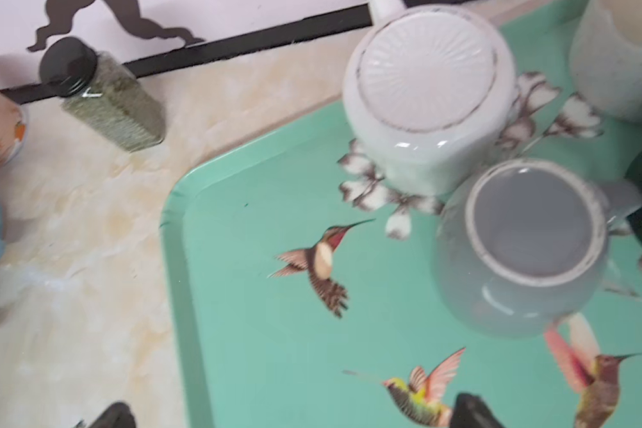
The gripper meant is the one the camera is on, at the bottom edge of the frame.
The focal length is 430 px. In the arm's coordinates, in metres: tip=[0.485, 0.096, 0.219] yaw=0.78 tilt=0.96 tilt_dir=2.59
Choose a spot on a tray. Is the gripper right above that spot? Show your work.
Tray: at (237, 342)
Spot straight below the gripper: (386, 405)
Gap right in the picture ≈ -0.101 m
Gap up in the picture ≈ 0.038 m
Picture right, in the arm's axes = (cos(yaw), sin(yaw)) = (cos(0.78), sin(0.78)) = (0.711, 0.703)
Picture up, in the arm's axes = (-sin(yaw), cos(yaw)) = (-0.703, 0.711)
Move = gap right · picture right + gap up · picture up = -0.101 · (0.711, 0.703) + 0.038 · (-0.703, 0.711) = (-0.099, -0.044) m
Goal = tip + move = (0.485, 0.096) + (-0.099, -0.044) = (0.386, 0.052) m
Distance to move = √((-0.099)² + (-0.044)²) = 0.108 m
Lined up (within 0.02 m)? 0.108 ≥ 0.02, so no
